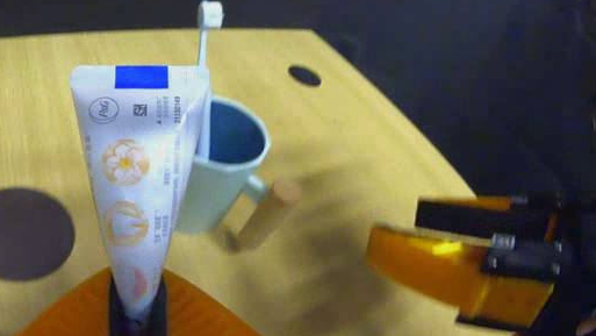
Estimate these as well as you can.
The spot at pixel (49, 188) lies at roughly 26.7 centimetres from the camera.
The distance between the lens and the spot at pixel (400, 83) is 96.4 centimetres.
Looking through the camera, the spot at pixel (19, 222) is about 23.4 centimetres away.
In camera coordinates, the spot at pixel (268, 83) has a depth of 50.1 centimetres.
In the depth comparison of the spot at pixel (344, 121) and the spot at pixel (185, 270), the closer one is the spot at pixel (185, 270).
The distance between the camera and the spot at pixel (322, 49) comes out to 65.7 centimetres.
